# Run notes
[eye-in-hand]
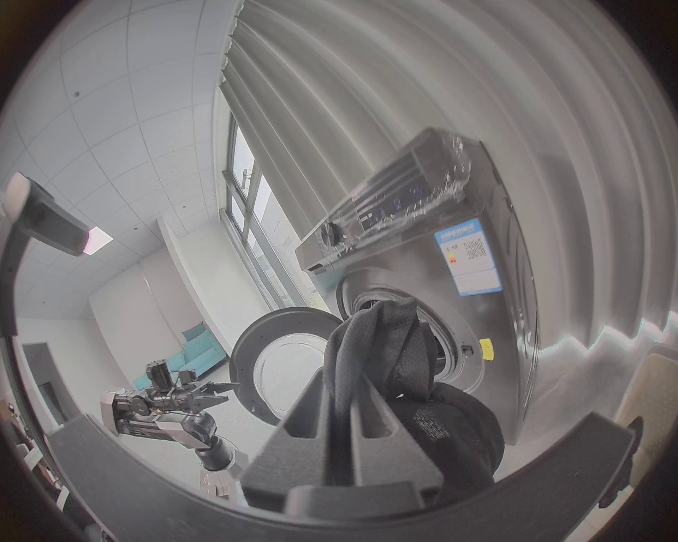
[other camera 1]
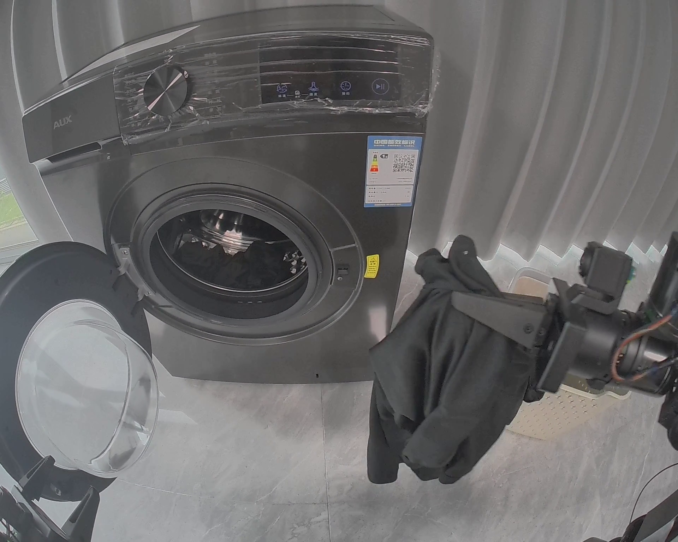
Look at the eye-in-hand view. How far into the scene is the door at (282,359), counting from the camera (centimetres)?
52
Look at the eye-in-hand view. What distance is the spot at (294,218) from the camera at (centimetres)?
126
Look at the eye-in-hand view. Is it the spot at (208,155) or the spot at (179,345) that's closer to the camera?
spot at (208,155)
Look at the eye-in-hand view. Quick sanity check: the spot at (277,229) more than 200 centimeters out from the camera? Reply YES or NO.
YES
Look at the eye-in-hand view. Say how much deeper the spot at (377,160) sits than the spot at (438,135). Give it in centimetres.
51
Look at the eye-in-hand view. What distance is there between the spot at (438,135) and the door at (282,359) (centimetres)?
64
